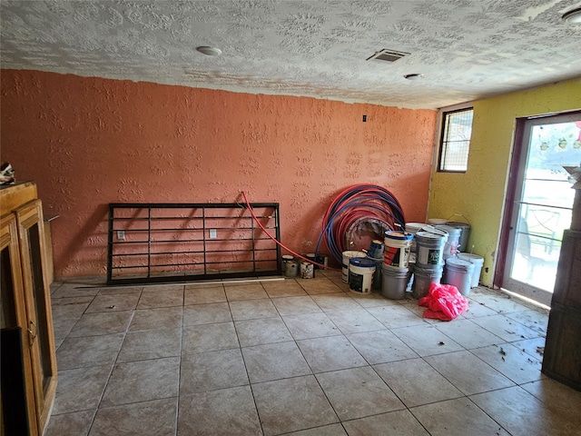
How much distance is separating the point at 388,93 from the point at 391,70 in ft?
3.22

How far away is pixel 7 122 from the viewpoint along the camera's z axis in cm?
352

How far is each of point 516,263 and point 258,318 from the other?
10.5 feet

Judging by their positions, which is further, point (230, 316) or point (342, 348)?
point (230, 316)

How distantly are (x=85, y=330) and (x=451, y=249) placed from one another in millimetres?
4033

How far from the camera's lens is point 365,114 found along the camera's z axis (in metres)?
4.70

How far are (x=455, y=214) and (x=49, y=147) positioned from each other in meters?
5.19

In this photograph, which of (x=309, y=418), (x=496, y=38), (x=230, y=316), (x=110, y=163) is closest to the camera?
(x=309, y=418)

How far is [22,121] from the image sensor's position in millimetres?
3578

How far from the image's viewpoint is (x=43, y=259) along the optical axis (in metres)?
1.88

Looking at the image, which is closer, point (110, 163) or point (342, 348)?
point (342, 348)

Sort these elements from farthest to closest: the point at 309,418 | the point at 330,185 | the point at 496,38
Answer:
the point at 330,185 > the point at 496,38 > the point at 309,418

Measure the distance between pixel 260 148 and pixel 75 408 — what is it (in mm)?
3263

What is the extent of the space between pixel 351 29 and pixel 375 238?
3.25m

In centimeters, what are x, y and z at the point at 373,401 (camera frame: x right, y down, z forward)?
(53, 117, 212)

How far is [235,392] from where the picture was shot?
84.7 inches

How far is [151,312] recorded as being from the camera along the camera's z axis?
323cm

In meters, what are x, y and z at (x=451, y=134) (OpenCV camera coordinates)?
(2.38, -1.23, 4.88)

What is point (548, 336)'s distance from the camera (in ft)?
8.05

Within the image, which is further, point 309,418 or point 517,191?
point 517,191

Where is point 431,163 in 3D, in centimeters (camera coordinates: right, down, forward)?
(219, -84, 513)

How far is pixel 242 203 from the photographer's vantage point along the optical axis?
4.41m

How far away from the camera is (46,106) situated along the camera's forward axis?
3615 millimetres
